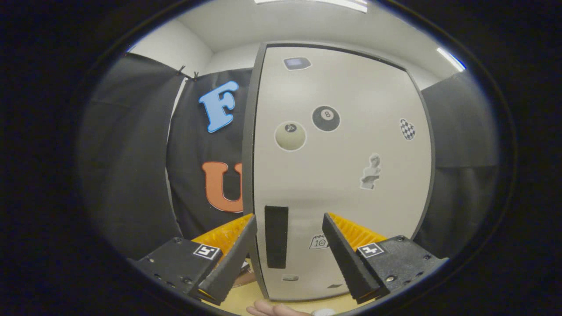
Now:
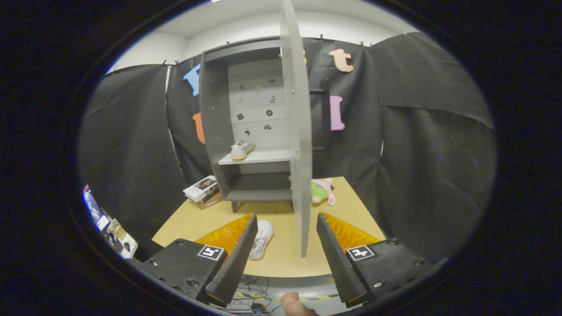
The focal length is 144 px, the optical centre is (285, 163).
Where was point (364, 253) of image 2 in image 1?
on the gripper
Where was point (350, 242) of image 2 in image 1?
on the gripper
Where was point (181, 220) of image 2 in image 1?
out of view
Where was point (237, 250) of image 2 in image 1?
on the gripper
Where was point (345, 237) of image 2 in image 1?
on the gripper
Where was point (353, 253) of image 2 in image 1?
on the gripper
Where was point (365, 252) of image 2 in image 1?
on the gripper
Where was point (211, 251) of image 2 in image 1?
on the gripper
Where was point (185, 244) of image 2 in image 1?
on the gripper
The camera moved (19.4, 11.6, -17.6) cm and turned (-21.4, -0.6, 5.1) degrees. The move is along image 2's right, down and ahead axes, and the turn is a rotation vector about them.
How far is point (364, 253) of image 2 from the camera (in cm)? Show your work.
Same point in image 1: it moves with the camera, so can't triangulate
Estimated depth: about 5.8 cm
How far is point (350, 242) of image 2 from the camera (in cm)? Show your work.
Same point in image 1: it moves with the camera, so can't triangulate
Estimated depth: about 8.1 cm
